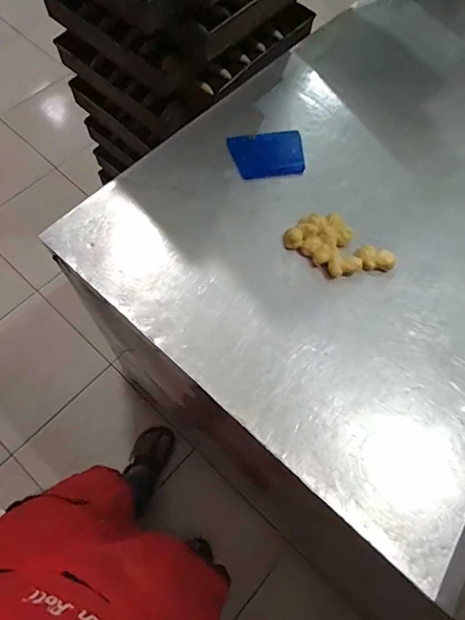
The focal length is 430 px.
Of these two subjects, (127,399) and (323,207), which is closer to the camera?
(323,207)

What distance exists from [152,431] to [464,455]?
941 mm

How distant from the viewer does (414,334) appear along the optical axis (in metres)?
0.62

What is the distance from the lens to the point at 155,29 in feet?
2.43

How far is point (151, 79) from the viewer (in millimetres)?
929

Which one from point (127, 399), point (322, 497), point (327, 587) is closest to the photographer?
point (322, 497)

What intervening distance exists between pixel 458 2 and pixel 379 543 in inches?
41.04

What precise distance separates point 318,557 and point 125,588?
2.863 ft

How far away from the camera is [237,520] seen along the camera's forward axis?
1280mm

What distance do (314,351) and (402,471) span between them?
19.0 centimetres

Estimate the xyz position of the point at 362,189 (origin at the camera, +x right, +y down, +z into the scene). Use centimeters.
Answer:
(21.7, -20.2, 72.2)

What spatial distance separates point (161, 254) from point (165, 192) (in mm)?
120

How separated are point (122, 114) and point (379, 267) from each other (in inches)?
29.34

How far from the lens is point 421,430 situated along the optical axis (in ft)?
1.90

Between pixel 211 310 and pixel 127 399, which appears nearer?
pixel 211 310

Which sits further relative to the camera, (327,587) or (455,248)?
(327,587)

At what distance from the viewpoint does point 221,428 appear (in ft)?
4.30

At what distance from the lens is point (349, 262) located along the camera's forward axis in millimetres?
642

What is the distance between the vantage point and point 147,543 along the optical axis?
0.70 metres

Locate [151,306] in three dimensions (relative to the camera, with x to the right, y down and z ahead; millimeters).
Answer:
(-118, -5, 631)

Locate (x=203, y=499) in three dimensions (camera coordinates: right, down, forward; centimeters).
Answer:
(-8.8, 57.2, 130.0)

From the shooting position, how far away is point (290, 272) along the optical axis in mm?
663

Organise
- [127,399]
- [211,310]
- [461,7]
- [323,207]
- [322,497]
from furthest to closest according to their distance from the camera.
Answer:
[127,399] → [461,7] → [323,207] → [211,310] → [322,497]
